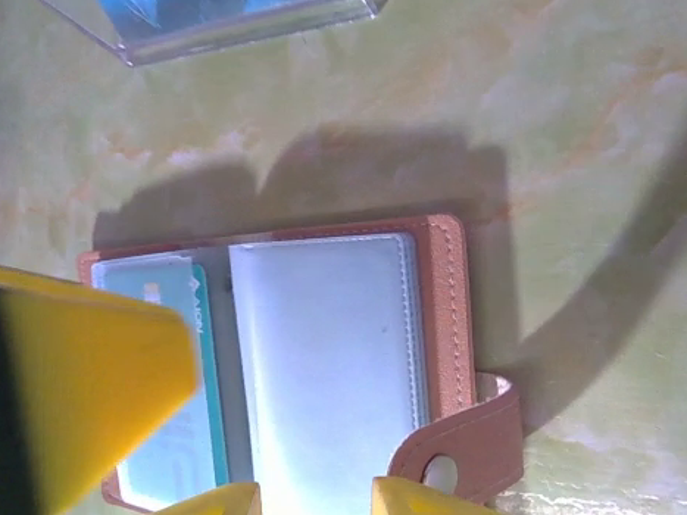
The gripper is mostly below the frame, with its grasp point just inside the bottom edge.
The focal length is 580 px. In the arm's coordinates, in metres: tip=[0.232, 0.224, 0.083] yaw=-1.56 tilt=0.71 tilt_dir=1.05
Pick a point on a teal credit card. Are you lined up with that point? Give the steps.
Teal credit card: at (180, 445)
Spot straight below the gripper: (463, 406)
Offset right in the picture ≈ -0.098 m
Offset up in the picture ≈ -0.028 m
Picture right, in the arm's axes = (cos(yaw), sin(yaw)) = (cos(-1.56), sin(-1.56)) = (0.011, -1.000)
Picture up, in the arm's axes = (-sin(yaw), cos(yaw)) = (1.000, 0.011)
Move = offset right × picture right + offset up × picture up = -0.098 × (0.011, -1.000) + (-0.028) × (1.000, 0.011) = (-0.029, 0.098) m
Target = tip + move = (0.232, 0.224) + (-0.029, 0.098) = (0.203, 0.322) m
Distance to move = √((-0.029)² + 0.098²) = 0.102 m
Lined up (within 0.02 m)? 0.102 ≥ 0.02, so no
